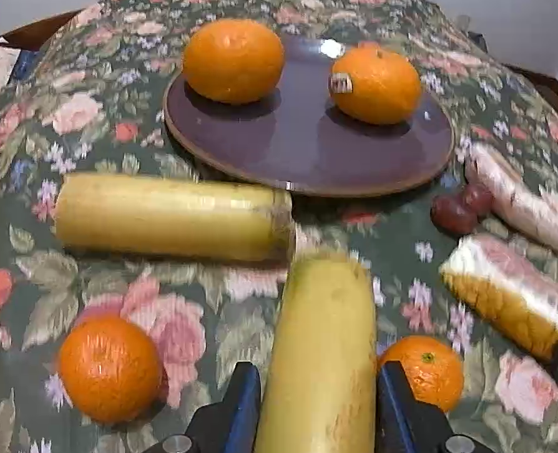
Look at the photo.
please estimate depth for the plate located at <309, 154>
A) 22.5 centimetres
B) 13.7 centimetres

A

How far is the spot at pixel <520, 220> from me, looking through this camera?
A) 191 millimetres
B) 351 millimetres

A

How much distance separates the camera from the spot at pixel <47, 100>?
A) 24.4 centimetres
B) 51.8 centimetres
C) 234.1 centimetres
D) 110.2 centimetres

A

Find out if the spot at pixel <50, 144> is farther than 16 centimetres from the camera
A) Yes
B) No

A

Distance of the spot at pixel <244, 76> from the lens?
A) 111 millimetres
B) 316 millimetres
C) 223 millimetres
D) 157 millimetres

C

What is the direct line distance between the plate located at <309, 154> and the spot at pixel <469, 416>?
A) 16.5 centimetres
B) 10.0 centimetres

A

